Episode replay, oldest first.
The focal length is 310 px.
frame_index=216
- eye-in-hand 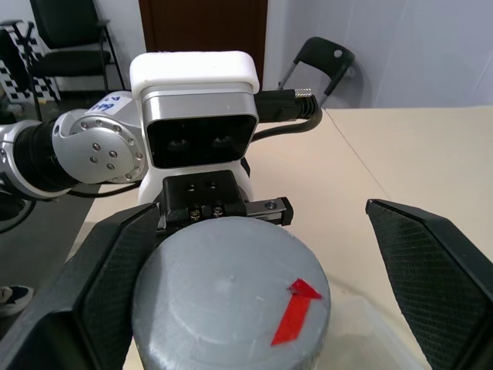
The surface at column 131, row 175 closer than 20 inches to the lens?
yes
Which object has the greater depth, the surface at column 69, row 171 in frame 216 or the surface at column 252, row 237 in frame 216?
The surface at column 69, row 171 in frame 216 sits farther back.
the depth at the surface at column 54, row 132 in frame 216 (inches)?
Depth: 8.3 inches.
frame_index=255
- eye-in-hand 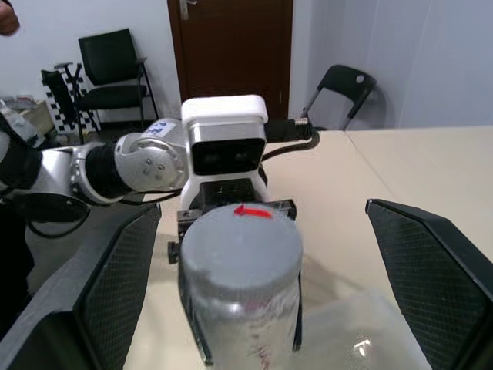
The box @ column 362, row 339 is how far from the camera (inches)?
The box @ column 362, row 339 sits about 10.9 inches away.
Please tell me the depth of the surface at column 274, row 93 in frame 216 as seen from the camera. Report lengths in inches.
That's 5.7 inches.
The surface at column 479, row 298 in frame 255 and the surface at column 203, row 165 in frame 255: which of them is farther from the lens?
It would be the surface at column 203, row 165 in frame 255.
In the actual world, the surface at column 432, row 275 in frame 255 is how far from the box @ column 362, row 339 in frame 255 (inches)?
It's about 9.9 inches.
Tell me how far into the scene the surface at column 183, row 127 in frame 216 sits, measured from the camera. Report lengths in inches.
4.4 inches from the camera.
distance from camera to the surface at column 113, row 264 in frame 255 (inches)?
I'd say 2.6 inches.
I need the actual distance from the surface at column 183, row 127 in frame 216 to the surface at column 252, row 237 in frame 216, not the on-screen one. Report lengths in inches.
My estimate is 2.0 inches.
